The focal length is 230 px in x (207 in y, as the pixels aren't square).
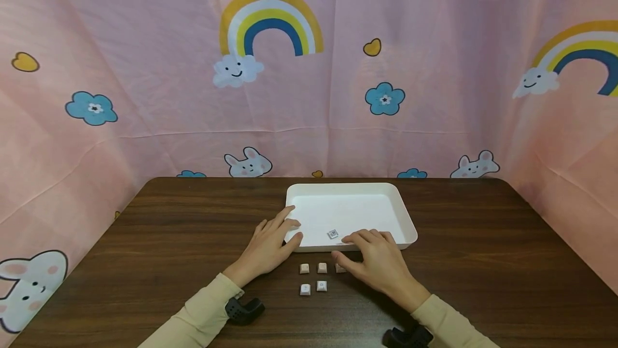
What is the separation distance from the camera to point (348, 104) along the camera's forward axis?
51.4 cm

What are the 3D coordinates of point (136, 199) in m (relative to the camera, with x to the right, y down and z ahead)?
(-0.461, 0.075, 0.587)

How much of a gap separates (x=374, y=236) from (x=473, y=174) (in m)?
0.439

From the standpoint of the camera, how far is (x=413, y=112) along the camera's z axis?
0.527 m

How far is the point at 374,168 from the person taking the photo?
0.646 metres

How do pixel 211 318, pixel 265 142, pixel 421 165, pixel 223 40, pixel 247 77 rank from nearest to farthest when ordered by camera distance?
pixel 211 318 → pixel 223 40 → pixel 247 77 → pixel 265 142 → pixel 421 165

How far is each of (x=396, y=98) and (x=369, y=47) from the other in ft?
0.414

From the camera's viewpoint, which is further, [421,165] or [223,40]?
[421,165]

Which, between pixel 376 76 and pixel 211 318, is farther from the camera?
pixel 376 76

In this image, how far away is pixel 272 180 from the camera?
2.122ft

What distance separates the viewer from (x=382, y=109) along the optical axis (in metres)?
0.524

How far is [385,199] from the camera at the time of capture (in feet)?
1.871

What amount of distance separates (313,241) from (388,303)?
22.2cm

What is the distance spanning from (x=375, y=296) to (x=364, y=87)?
44.9cm

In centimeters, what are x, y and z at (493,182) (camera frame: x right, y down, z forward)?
(49.9, 3.1, 66.1)

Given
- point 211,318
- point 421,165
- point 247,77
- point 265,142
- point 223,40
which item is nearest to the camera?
point 211,318

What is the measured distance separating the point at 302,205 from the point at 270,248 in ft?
0.524

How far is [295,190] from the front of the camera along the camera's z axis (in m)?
0.558

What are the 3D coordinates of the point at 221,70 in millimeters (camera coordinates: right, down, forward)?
(-187, -222, 450)

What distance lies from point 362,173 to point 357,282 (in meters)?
0.322

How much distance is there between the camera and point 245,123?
1.738 ft

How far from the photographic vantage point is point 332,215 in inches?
22.19

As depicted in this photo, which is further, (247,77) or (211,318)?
(247,77)
